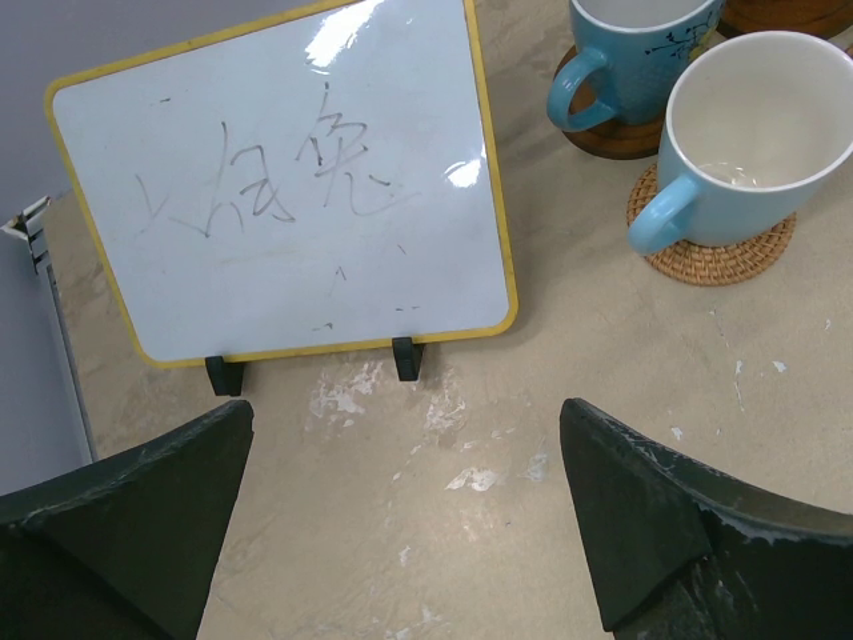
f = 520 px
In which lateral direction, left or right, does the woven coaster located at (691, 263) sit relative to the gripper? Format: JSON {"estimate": "right"}
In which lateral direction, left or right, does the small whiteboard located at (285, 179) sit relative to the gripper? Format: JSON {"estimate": "left"}
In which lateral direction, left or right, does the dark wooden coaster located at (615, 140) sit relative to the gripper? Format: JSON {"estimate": "right"}
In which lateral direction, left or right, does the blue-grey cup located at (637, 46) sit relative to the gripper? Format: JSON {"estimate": "right"}
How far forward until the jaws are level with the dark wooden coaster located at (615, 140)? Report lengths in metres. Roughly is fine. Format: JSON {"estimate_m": 0.25}
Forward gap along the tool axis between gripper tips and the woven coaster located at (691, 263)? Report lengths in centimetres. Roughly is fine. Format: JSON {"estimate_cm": 17}
